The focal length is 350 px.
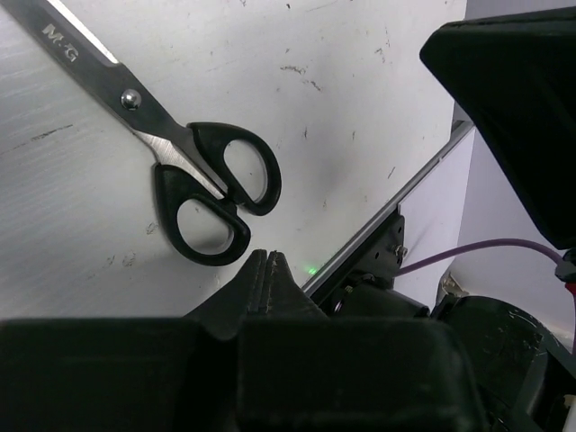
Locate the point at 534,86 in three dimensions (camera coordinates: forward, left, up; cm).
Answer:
(10.1, -7.3, 3.8)

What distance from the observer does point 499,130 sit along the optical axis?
0.117 m

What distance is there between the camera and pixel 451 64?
4.52 inches

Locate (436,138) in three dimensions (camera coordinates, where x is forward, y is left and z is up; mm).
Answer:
(353, -156, 82)

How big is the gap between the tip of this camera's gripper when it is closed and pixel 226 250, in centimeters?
3.4

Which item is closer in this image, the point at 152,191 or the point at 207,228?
the point at 152,191

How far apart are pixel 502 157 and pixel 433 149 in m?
0.253

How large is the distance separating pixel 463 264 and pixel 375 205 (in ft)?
1.174

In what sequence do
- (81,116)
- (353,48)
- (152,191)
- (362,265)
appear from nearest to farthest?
(81,116), (152,191), (353,48), (362,265)

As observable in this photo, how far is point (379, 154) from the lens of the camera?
271 mm

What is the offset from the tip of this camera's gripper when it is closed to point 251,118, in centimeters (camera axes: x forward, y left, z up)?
(1.6, 0.9, 6.4)

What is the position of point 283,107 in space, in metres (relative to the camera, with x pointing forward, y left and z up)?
(0.179, -0.001, 0.057)

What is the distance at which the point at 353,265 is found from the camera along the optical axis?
11.11 inches

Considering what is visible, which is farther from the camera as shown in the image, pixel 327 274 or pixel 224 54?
pixel 327 274

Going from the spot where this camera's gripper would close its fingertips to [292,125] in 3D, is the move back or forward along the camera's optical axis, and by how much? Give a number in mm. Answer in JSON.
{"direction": "forward", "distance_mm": 38}

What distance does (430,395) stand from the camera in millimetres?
30

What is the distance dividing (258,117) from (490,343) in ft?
0.582

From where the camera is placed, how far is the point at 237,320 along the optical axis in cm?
7.7

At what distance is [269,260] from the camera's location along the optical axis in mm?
130

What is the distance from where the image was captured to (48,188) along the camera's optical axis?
4.39 inches

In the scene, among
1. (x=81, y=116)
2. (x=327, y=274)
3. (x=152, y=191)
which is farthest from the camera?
(x=327, y=274)

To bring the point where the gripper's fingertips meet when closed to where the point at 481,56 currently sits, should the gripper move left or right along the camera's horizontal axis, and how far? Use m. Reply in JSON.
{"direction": "right", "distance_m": 0.066}

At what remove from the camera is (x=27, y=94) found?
0.330 ft

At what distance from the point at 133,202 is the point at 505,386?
20.5 centimetres

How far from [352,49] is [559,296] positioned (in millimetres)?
498

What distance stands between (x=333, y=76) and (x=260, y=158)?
6.9 centimetres

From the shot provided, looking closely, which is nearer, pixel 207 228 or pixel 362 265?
pixel 207 228
